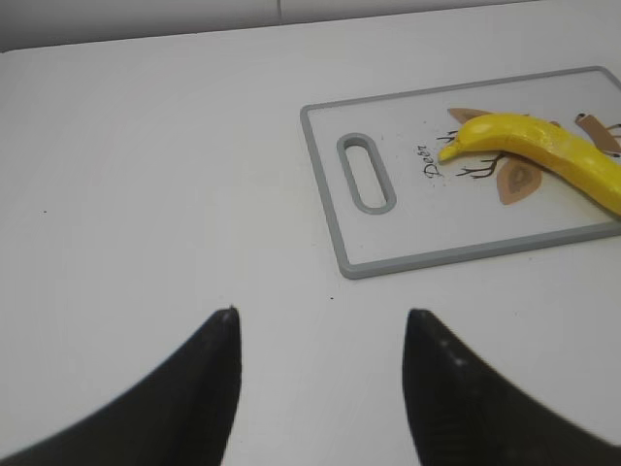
point [171, 415] or point [215, 167] nearer to camera Point [171, 415].
Which is at a greater distance from the camera, point [78, 137] or point [301, 317]? Point [78, 137].
Point [235, 218] or point [250, 422], farther from camera? Point [235, 218].
Find the depth of point [113, 217]. Report lengths in inches. 17.6 in.
Judging from the image, how far is point [235, 218] from point [215, 167]? Report lengths in inches. 2.9 in.
